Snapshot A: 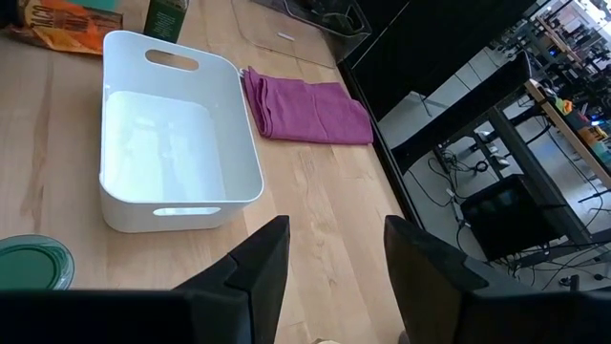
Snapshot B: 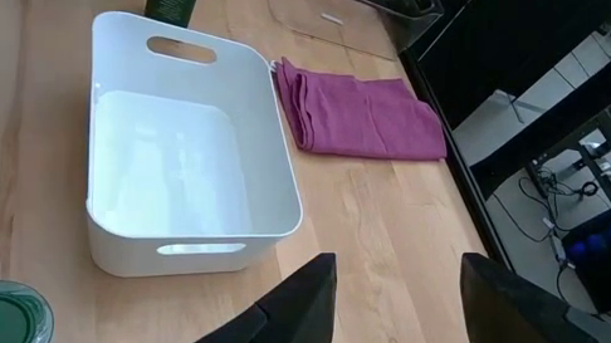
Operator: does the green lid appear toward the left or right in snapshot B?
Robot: left
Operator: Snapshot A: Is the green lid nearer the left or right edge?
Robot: left
